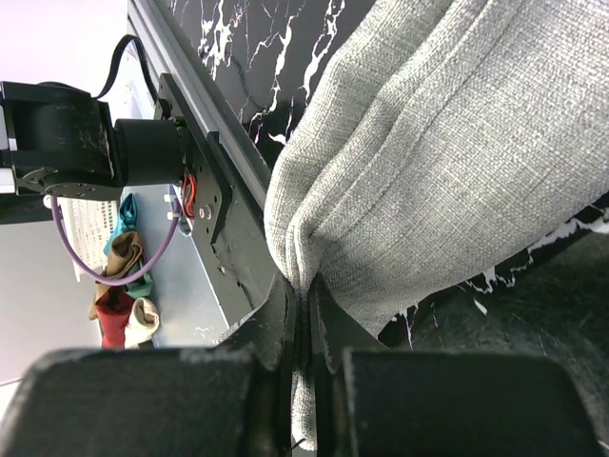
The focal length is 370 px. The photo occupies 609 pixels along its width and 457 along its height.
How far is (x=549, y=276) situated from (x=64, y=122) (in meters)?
0.326

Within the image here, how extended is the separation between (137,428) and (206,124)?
34.6cm

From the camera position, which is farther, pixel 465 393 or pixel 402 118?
pixel 402 118

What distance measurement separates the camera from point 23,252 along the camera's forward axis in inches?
52.83

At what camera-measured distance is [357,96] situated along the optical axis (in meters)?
0.116

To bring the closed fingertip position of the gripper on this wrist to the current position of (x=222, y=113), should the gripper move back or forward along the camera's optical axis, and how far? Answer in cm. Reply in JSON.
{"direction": "forward", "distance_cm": 16.8}

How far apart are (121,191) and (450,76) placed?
0.303 metres

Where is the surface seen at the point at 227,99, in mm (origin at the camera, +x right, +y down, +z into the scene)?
(-65, -108, 301)

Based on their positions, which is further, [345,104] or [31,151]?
[31,151]

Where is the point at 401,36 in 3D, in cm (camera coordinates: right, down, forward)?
(2.8, -5.8, 11.0)

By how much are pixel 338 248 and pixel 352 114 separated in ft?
0.148

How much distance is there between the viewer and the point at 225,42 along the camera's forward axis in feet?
0.952

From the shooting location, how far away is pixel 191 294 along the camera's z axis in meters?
0.443

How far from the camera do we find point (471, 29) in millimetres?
103

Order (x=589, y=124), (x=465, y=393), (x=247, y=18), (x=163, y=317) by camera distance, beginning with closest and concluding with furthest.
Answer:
(x=465, y=393), (x=589, y=124), (x=247, y=18), (x=163, y=317)

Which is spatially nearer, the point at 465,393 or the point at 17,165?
the point at 465,393

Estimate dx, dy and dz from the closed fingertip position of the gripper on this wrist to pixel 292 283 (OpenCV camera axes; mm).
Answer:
(-3, -2, -24)

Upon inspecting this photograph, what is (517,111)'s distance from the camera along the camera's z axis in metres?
0.107

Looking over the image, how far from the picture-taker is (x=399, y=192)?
124mm

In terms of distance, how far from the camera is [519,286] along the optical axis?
0.425ft

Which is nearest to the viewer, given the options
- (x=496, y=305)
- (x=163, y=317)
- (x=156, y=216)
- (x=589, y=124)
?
(x=589, y=124)

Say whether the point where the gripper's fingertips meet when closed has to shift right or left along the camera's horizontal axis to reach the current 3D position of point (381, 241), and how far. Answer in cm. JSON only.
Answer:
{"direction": "right", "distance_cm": 2.7}

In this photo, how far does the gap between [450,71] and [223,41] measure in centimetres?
24.1

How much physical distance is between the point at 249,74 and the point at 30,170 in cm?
17.3

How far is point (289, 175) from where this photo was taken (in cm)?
12.3

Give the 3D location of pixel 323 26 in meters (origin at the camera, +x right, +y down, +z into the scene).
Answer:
(0.008, -0.109, 0.195)

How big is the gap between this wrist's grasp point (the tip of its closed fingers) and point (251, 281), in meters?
0.158
